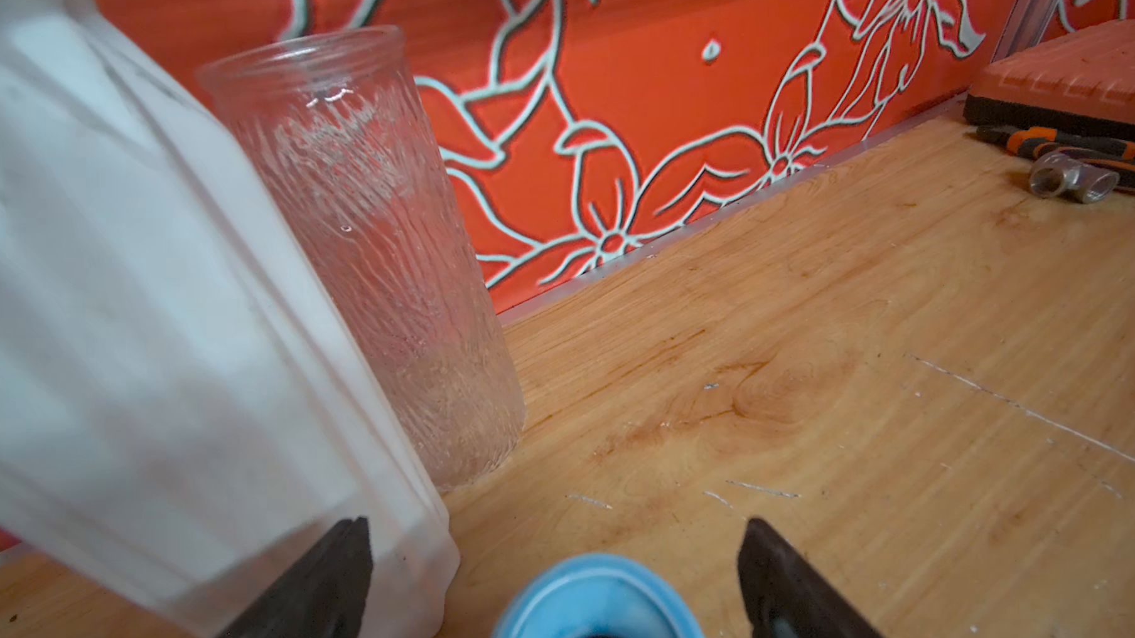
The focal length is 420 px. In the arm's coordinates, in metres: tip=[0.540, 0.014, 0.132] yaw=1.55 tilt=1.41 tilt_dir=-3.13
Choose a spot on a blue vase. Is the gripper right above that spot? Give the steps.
Blue vase: pixel (596, 596)
Where the gripper would land: below the image
Gap right in the image ≈ 0.009 m
Gap up in the image ≈ -0.013 m (measured in the arm's xy plane; from this camera angle, the point appears above the landing spot)
Image right, in the arm's axes = (cos(yaw), sin(yaw)) = (cos(1.55), sin(1.55)) = (0.021, 1.000)
Image up, in the arm's axes = (-sin(yaw), cos(yaw)) = (-1.000, 0.021)
Move = gap right × image right + gap up × image up = 0.009 × (0.021, 1.000) + (-0.013) × (-1.000, 0.021) = (0.013, 0.009) m
Goal = tip + move = (0.540, 0.014) + (0.013, 0.009) = (0.553, 0.023) m
Length of the move = √(0.013² + 0.009²) = 0.016 m
Lined up (within 0.02 m)? 0.016 < 0.02, so yes
